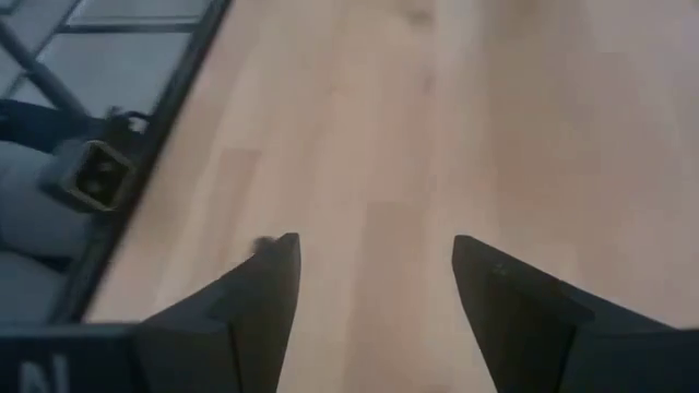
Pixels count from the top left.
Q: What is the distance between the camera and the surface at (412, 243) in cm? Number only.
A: 24.9
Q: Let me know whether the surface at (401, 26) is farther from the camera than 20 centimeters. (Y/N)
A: Y
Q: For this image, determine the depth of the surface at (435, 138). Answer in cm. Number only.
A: 28.9
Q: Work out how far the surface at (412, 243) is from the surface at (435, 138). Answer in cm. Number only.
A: 9.3
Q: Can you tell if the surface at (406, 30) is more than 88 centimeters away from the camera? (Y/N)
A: N
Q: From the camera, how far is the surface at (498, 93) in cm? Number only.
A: 30.3
